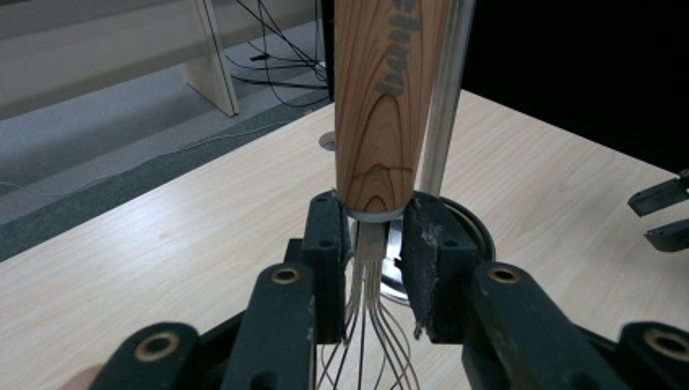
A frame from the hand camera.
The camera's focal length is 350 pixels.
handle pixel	[385, 98]
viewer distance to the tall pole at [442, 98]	248 mm
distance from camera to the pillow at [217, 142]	not found
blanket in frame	no
